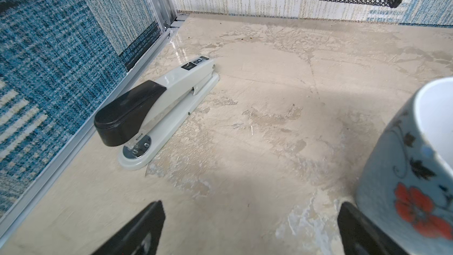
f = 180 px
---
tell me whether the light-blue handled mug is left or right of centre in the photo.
Right.
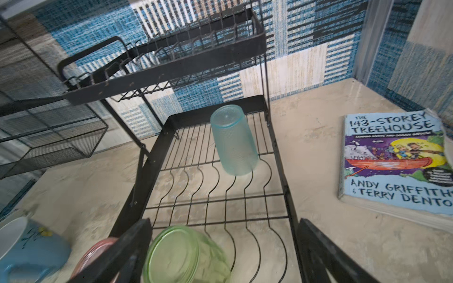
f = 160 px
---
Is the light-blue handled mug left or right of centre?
Left.
